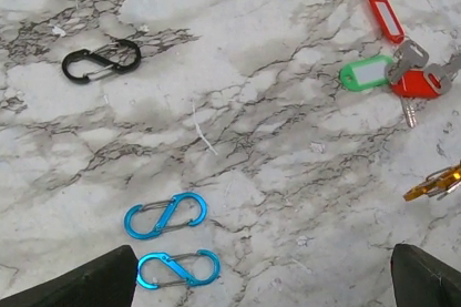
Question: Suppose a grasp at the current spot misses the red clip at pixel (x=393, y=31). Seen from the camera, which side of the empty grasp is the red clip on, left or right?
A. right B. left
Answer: A

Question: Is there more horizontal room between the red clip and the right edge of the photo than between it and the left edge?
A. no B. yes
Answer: A

